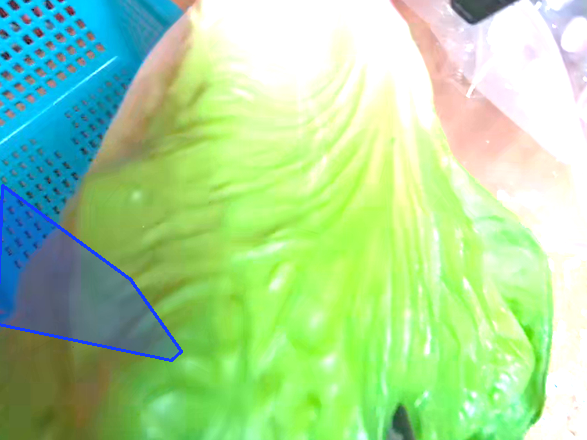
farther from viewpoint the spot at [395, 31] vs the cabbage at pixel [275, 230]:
The spot at [395, 31]
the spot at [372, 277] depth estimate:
8.9cm
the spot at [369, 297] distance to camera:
8.8cm
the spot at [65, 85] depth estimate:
47.9cm
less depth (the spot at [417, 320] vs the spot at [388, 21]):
The spot at [417, 320]
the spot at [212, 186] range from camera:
9.4cm
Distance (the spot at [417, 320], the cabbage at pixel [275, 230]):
3.2cm
